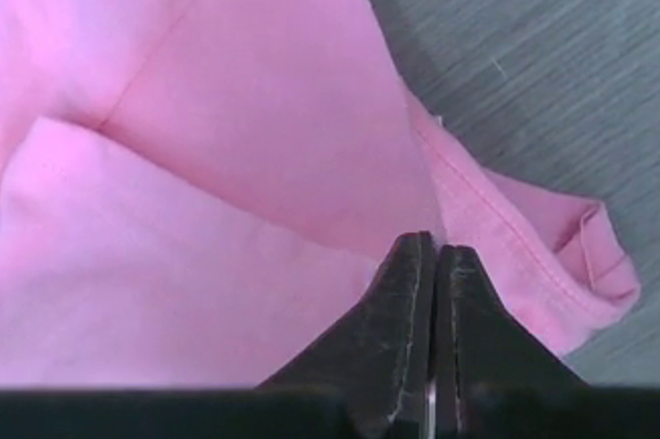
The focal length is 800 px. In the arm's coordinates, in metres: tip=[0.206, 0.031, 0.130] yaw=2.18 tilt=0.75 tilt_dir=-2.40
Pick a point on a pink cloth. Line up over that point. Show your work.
Pink cloth: at (167, 152)
Where the gripper would land: (477, 190)
Gap right in the picture: about -0.097 m
Gap up in the picture: about 0.010 m
Picture right, in the arm's axes = (cos(yaw), sin(yaw)) = (cos(2.18), sin(2.18)) = (-0.572, 0.820)
Picture up, in the arm's axes = (-sin(yaw), cos(yaw)) = (-0.820, -0.572)
Move = gap right * picture right + gap up * picture up = -0.097 * (-0.572, 0.820) + 0.010 * (-0.820, -0.572) = (0.047, -0.085) m
New position = tip + move = (0.206, 0.031) + (0.047, -0.085) = (0.253, -0.054) m
Length of the move = sqrt(0.047^2 + (-0.085)^2) = 0.097 m
Lined up to begin with (within 0.02 m)? 0.097 >= 0.02, so no
